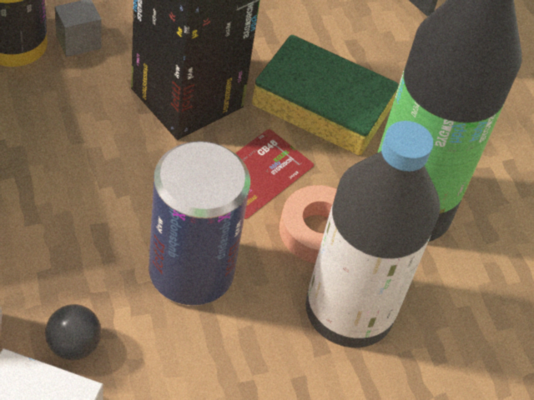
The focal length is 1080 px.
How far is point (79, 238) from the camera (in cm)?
83.7
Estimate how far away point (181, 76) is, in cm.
84.6
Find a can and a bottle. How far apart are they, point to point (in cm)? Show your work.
Can: pixel (197, 222), depth ≈ 72.2 cm
Bottle: pixel (374, 240), depth ≈ 69.8 cm
Difference in the image plane ≈ 11.7 cm
Depth difference = 72.2 − 69.8 = 2.4 cm
Total distance = √(difference in the image plane² + depth difference²) = √(11.7² + 2.4²) = 11.9 cm
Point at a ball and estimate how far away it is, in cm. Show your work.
Pixel: (73, 332)
Edges: (45, 332), (101, 332)
Size in the image = 101 − 45 = 56 px
Real size ≈ 3.9 cm
Depth = focal length × real size ÷ size in the image = 1080 × 3.9 ÷ 56 = 75.2 cm
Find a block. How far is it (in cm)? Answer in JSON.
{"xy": [78, 27], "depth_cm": 92.9}
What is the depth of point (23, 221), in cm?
84.0
